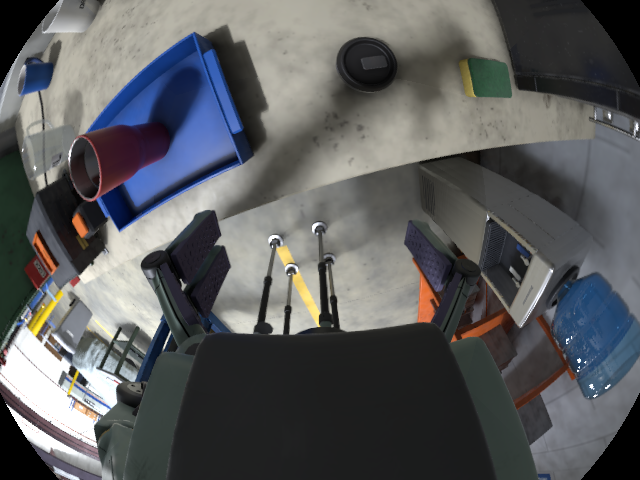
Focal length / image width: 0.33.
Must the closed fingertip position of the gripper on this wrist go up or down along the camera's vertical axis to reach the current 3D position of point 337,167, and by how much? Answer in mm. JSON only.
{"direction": "up", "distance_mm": 105}

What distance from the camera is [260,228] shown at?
1.328 meters

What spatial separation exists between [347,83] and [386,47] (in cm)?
7.6

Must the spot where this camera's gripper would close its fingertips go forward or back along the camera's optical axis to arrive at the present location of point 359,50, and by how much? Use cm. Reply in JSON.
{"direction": "forward", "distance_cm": 6.0}

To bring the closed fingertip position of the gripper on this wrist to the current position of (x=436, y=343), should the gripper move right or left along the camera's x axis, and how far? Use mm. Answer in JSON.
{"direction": "right", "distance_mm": 16}

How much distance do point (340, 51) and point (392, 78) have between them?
74mm

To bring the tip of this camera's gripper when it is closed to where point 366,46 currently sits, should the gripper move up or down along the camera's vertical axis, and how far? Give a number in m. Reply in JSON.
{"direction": "up", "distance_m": 0.245}

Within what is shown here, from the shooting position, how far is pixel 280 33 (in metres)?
0.189

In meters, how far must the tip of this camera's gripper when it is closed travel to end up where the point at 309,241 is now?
1.266

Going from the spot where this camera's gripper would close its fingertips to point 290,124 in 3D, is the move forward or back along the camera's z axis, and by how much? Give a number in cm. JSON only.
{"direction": "forward", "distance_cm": 13.3}

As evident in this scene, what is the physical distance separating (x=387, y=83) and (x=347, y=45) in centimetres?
7.1

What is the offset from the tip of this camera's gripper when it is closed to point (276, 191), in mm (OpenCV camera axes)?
(-64, -72, 187)

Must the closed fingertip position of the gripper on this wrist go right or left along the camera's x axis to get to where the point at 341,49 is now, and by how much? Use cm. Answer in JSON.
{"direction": "right", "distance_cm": 3.0}

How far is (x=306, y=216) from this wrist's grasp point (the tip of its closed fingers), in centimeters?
117.6

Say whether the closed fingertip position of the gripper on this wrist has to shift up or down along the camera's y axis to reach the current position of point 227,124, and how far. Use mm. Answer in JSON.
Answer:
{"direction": "up", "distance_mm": 135}

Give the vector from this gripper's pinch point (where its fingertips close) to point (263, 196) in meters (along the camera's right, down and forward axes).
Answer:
(-0.085, -0.066, 0.190)

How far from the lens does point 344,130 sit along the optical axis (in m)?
0.273

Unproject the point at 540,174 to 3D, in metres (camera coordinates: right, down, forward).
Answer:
(1.092, -0.324, 0.613)

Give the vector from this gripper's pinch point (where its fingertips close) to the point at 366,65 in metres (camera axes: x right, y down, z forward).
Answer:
(0.062, -0.218, 0.070)

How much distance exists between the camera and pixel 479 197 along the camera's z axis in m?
0.665
